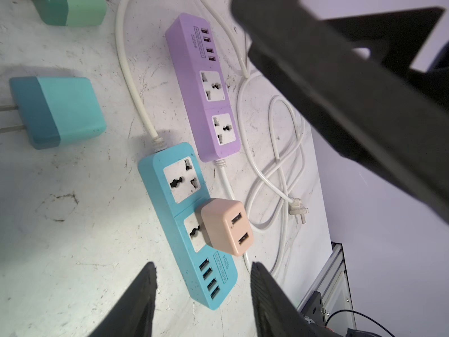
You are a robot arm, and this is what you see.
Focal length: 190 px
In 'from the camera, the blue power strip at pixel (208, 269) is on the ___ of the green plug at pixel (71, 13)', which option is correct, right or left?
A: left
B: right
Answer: B
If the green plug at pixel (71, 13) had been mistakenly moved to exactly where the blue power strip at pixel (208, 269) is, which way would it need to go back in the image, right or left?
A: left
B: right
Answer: A
